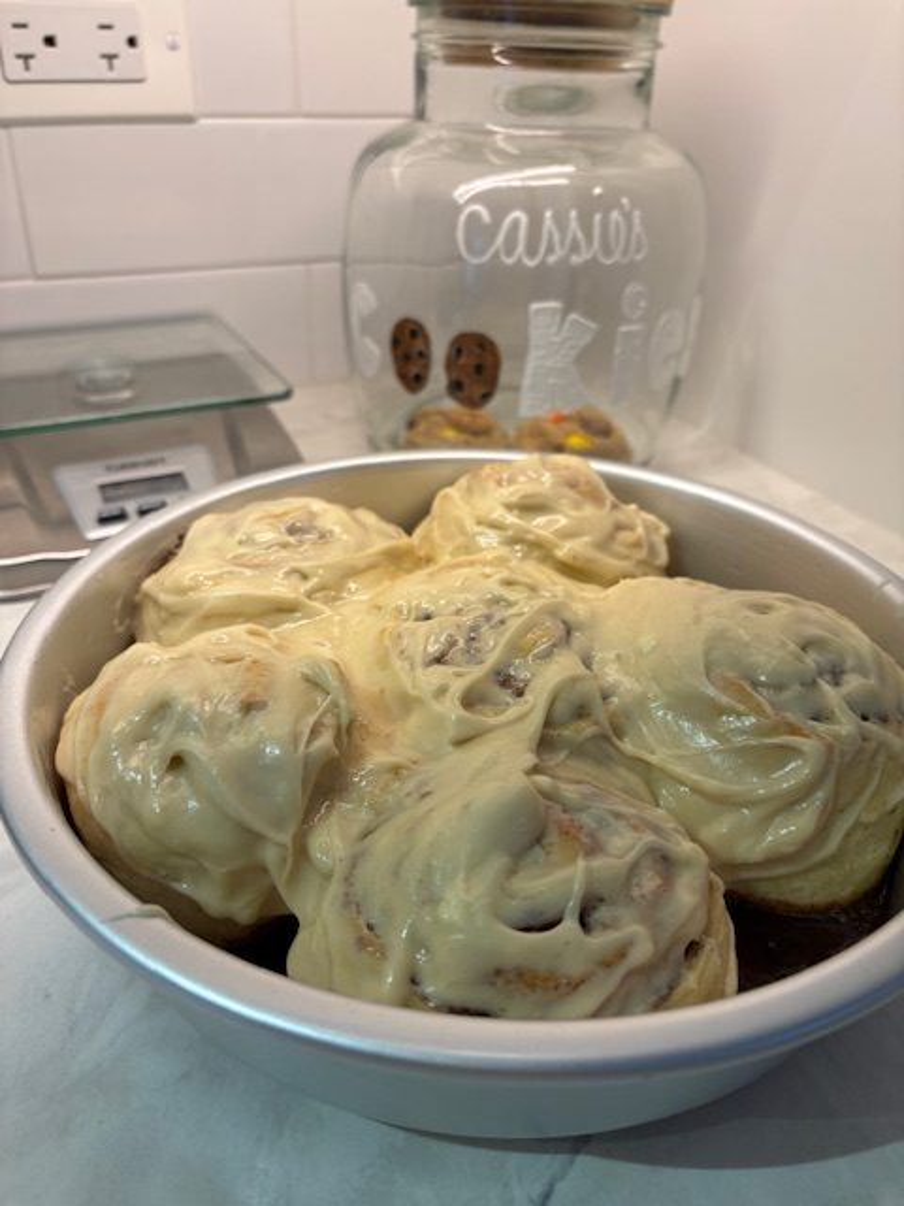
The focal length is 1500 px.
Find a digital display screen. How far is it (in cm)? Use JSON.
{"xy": [142, 487], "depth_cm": 73.5}
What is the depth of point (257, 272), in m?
0.878
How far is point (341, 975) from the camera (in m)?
0.483
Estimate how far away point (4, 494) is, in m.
0.740
